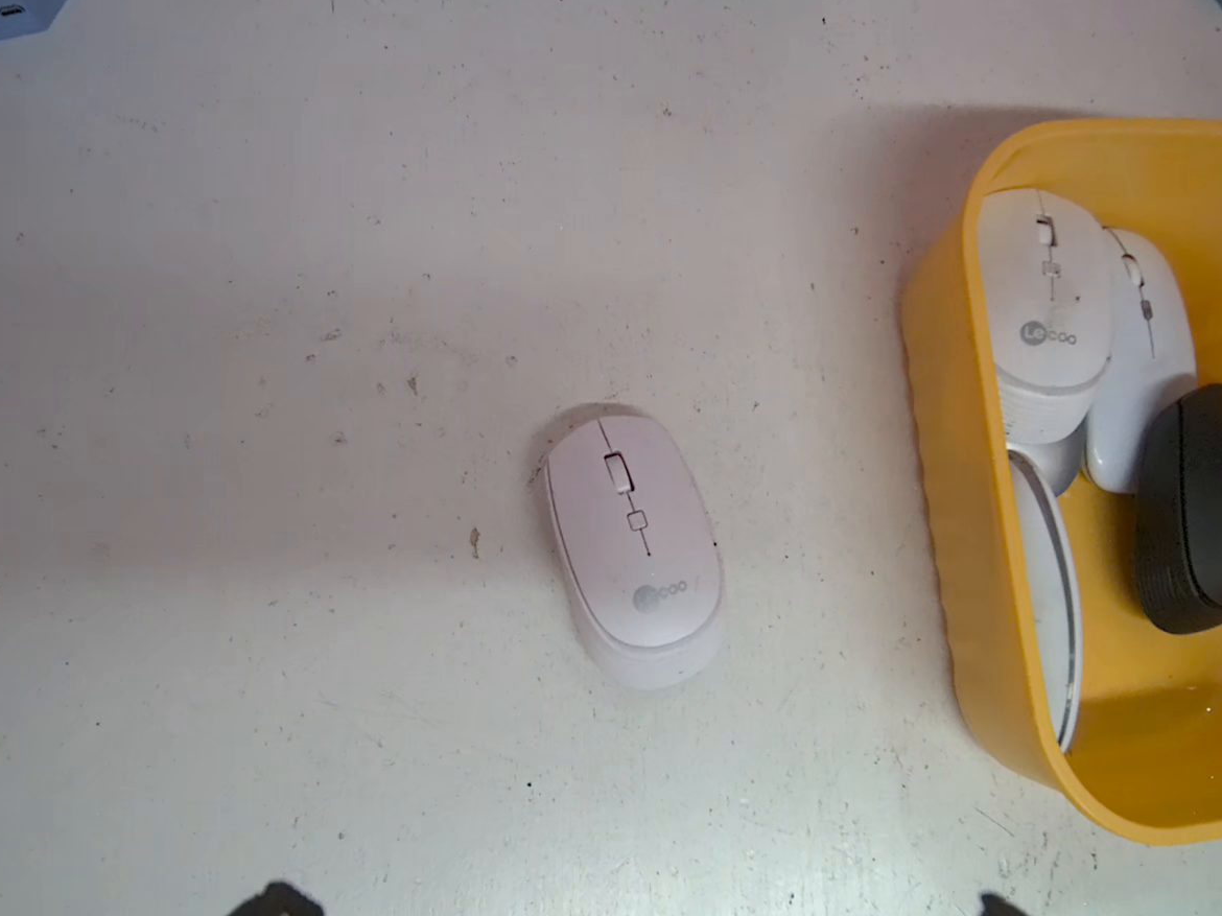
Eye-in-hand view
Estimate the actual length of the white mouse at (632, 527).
9.9 centimeters

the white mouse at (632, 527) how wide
5.7 centimeters

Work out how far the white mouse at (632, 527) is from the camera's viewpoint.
25.6 centimeters

